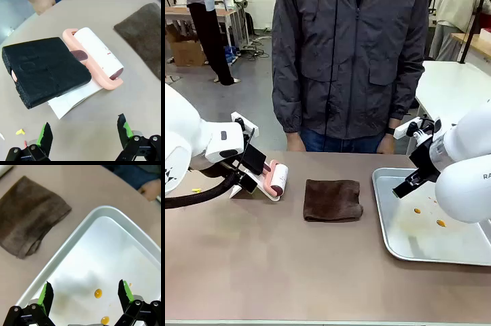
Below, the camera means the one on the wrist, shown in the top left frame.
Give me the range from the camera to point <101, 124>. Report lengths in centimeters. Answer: 22.9 centimeters
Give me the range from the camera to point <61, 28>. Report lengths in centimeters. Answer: 28.0 centimeters
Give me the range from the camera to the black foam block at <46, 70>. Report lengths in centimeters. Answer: 12.5 centimeters
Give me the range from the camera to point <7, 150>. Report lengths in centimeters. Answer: 23.9 centimeters
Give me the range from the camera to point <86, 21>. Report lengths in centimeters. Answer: 27.6 centimeters
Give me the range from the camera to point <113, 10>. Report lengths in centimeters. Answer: 27.4 centimeters
